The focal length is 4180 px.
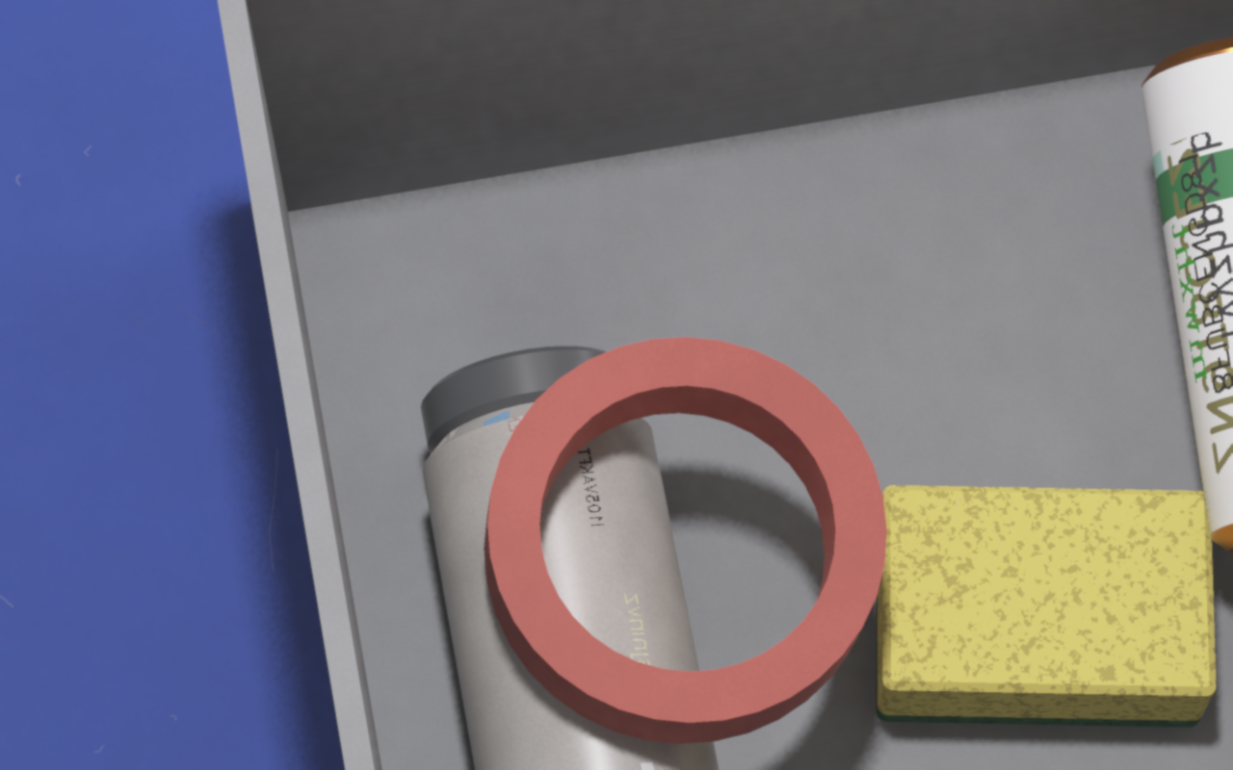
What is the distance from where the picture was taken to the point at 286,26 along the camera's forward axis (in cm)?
107.8

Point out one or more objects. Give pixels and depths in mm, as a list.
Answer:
- jar [584,556]: 1092 mm

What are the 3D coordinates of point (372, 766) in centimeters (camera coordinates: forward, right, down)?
(96.5, -5.6, 8.8)

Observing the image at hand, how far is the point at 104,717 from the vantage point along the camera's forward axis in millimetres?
1145

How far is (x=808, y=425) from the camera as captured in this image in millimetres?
1079

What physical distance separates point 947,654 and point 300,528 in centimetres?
18.6

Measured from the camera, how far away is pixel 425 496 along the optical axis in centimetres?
116.4

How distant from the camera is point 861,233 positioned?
1.19 m

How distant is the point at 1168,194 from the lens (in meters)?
1.12

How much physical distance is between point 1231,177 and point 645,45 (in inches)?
6.34

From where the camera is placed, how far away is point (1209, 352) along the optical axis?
110.9 cm

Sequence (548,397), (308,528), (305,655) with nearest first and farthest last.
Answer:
(308,528)
(548,397)
(305,655)

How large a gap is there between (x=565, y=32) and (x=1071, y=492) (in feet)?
0.60

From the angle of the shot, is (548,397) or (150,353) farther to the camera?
(150,353)

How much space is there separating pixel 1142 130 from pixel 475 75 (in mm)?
203

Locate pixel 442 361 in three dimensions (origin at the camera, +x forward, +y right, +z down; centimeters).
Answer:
(117.7, -4.9, -0.7)

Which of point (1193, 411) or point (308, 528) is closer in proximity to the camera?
point (308, 528)

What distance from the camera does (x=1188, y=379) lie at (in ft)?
3.68
